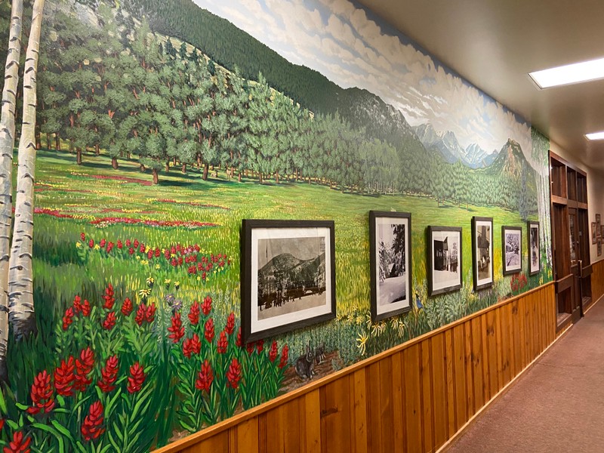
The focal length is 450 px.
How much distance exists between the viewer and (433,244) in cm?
300

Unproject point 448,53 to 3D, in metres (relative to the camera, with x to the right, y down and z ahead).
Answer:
(1.01, -1.19, 3.12)

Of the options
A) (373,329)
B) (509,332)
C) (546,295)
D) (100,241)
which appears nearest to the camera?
(100,241)

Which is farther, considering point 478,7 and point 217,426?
point 478,7

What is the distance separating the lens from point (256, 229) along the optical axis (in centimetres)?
173

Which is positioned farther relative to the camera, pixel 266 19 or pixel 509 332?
pixel 509 332

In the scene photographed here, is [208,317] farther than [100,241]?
Yes

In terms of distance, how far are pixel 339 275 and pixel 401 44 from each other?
1.54 m

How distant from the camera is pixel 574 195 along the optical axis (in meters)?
7.37

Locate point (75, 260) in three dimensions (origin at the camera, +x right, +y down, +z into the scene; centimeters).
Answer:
(-61, 9, 121)

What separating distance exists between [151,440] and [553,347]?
5648 mm

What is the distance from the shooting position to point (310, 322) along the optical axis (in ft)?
6.44

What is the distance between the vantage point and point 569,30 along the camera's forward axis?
9.17 ft

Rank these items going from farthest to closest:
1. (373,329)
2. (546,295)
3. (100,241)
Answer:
(546,295), (373,329), (100,241)

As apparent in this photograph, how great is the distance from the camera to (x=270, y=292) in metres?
1.79

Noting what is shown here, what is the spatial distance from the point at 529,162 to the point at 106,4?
16.2ft

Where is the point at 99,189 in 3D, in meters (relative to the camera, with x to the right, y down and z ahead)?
(-0.57, -0.10, 1.28)

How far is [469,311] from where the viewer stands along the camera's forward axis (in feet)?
11.6

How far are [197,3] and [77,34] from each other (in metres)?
0.48

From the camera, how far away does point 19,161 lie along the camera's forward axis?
112cm

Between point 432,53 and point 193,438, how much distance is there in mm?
2791

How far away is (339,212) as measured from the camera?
86.4 inches

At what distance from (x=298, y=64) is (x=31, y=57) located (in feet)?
3.68
